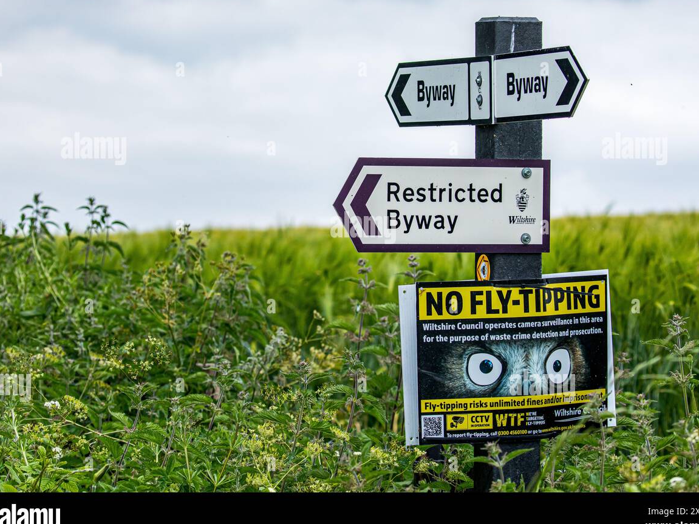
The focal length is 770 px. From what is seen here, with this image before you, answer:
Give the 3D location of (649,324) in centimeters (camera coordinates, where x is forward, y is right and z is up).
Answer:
(618, 241, -50)

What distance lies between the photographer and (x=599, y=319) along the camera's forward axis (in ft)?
10.7

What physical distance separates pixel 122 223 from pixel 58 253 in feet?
6.20

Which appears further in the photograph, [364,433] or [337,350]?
[337,350]

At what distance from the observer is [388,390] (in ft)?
12.6

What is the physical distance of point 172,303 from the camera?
461 cm

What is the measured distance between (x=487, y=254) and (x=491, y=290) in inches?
6.6

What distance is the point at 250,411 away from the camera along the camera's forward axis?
4.06m

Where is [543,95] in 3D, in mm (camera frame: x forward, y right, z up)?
(3109, 783, 675)

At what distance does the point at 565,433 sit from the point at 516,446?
614mm

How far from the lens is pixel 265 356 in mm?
4165

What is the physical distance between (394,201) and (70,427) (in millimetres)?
2248

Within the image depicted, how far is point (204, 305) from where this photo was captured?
475cm

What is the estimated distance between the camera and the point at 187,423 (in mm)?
3181

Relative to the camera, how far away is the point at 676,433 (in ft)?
8.63

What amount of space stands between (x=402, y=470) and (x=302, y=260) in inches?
165

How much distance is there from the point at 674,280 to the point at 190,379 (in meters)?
4.14

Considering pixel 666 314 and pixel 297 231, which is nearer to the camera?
pixel 666 314

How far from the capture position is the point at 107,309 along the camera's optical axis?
523 cm
